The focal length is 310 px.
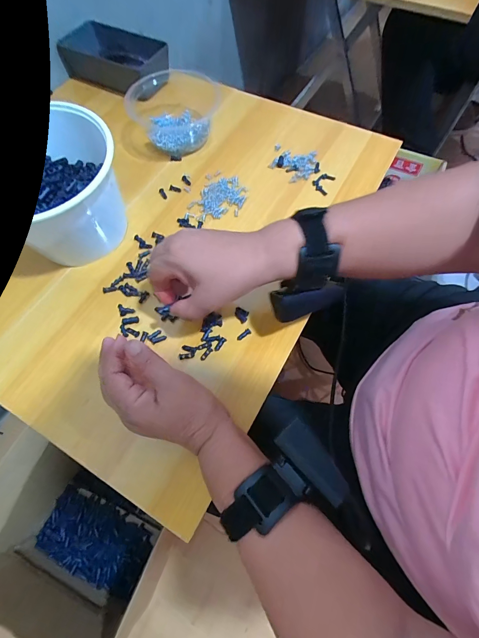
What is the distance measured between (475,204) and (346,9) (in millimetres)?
1024

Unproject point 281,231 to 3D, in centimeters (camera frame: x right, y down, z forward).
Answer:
(3.6, -7.4, 26.1)

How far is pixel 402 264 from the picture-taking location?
0.26m

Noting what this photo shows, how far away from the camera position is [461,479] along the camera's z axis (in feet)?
0.67

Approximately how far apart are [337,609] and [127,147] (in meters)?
0.59

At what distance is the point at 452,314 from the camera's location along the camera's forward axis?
0.34 metres

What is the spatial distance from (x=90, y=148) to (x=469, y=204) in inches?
15.86

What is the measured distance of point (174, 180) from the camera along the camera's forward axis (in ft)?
1.49

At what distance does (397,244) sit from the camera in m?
0.26

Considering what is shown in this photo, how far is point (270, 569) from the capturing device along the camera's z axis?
8.24 inches

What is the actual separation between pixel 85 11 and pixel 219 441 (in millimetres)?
1218

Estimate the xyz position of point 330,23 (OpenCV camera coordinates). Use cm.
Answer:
(27.1, -87.7, 91.3)

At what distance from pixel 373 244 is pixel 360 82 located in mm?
1354

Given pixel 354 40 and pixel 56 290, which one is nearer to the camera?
pixel 56 290

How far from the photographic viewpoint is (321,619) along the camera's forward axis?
0.622 feet

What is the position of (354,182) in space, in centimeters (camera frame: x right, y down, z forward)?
(16.8, -19.9, 44.7)

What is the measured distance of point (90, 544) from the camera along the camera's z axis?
0.65 m

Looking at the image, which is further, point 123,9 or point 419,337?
point 123,9

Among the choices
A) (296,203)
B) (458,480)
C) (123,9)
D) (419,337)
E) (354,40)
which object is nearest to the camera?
(458,480)

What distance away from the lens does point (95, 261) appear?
1.310 ft

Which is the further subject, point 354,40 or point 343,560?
point 354,40

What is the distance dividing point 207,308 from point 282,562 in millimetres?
198

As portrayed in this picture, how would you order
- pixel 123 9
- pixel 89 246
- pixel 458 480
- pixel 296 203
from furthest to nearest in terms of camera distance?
pixel 123 9 → pixel 296 203 → pixel 89 246 → pixel 458 480
